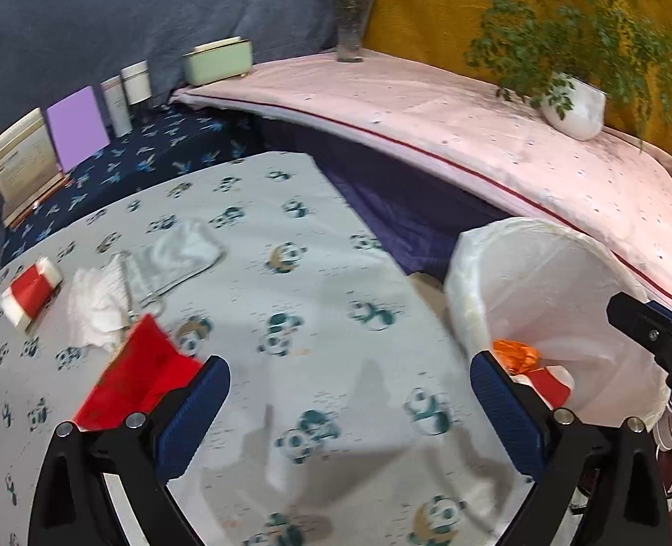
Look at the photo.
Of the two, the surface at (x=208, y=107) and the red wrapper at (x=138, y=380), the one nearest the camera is the red wrapper at (x=138, y=380).
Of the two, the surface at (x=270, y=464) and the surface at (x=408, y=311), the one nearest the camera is the surface at (x=270, y=464).
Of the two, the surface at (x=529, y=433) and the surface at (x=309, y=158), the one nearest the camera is the surface at (x=529, y=433).
